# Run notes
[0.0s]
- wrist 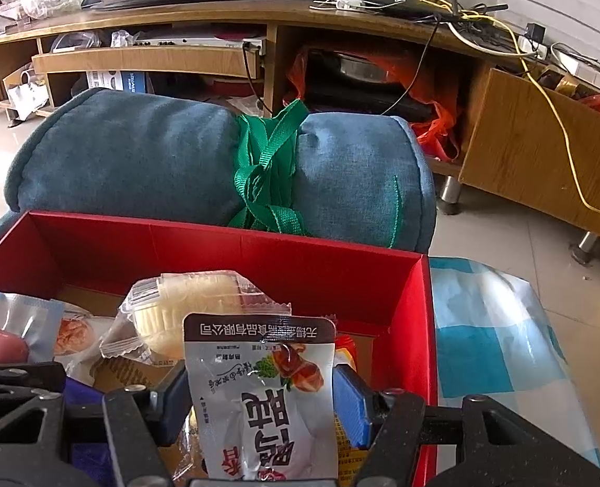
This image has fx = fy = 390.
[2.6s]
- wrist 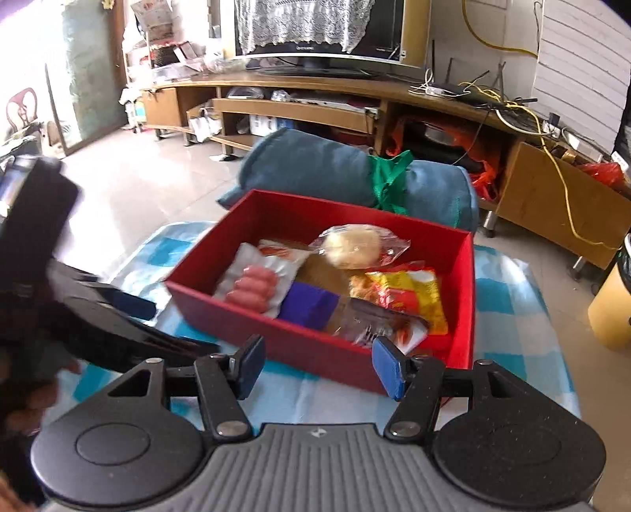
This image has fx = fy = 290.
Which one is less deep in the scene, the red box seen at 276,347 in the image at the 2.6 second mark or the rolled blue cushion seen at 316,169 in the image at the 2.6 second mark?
The red box sits closer.
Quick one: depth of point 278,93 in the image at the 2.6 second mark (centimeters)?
About 87.1 centimeters.
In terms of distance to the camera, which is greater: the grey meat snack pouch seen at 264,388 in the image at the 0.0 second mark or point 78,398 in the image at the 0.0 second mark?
That would be point 78,398 in the image at the 0.0 second mark.
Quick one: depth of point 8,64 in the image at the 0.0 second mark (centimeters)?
Point 8,64 in the image at the 0.0 second mark sits about 101.1 centimeters away.
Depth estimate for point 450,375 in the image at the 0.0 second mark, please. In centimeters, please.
Maybe 23.3 centimeters.
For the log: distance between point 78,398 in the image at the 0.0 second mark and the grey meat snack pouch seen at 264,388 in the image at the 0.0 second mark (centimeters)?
That's roughly 11.6 centimeters.
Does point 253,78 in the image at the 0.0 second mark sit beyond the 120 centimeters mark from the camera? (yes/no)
no
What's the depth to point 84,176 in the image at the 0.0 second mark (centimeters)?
Close to 25.7 centimeters.
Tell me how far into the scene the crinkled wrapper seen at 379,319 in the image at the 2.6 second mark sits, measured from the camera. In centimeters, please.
Approximately 24.2 centimeters.
